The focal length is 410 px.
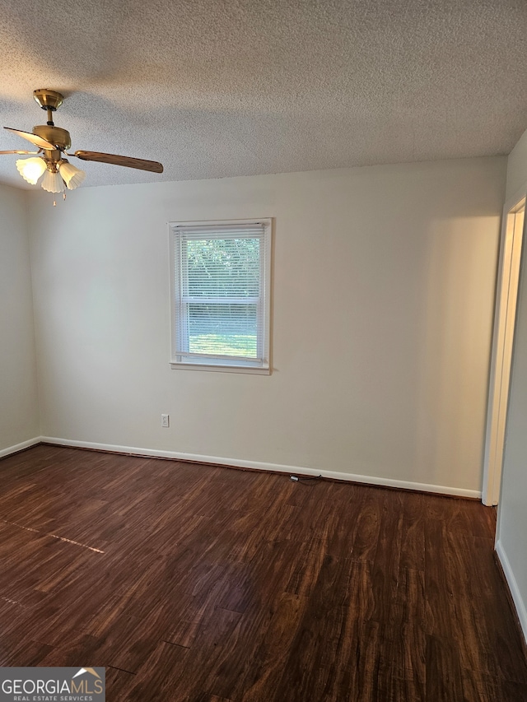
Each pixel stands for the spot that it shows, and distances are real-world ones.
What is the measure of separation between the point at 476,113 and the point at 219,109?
1.35 metres

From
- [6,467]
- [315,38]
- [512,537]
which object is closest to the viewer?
[315,38]

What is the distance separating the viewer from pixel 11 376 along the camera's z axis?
3953 mm

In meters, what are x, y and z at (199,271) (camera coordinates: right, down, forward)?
(-0.56, -0.70, 3.60)

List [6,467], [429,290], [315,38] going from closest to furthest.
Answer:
1. [315,38]
2. [429,290]
3. [6,467]

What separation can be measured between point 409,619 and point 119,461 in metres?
2.80

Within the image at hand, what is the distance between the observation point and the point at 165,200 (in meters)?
3.63

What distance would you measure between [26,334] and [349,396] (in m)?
3.21

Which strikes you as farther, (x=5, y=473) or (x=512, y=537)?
(x=5, y=473)

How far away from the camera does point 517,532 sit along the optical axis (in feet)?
6.73

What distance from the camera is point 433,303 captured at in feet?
10.1

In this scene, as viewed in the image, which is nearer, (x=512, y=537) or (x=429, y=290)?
(x=512, y=537)

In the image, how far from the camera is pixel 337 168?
3158mm

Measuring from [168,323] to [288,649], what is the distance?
2.70 metres

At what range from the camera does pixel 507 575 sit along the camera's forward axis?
218 centimetres

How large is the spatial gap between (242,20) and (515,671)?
8.95 ft

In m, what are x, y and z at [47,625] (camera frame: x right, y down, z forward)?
(-0.99, 1.26, 1.88)

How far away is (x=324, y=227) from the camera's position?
10.7 feet

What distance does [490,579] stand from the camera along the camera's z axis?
2213mm

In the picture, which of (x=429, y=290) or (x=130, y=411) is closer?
(x=429, y=290)

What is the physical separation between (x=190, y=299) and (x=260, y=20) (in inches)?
95.1

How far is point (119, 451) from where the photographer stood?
4.04 metres

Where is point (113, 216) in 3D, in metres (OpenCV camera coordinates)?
(-1.39, -1.25, 3.77)
